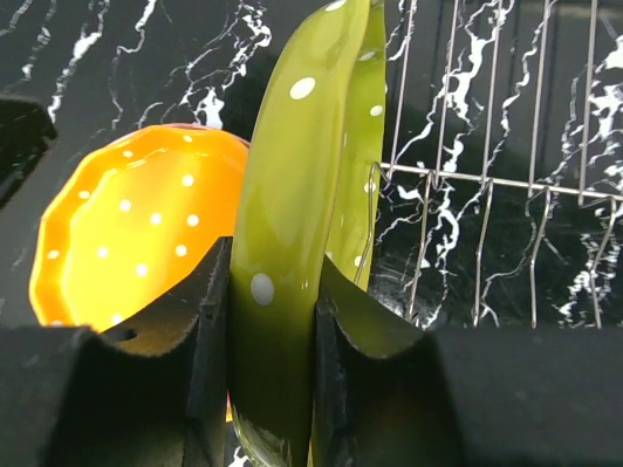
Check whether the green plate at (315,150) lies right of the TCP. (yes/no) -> yes
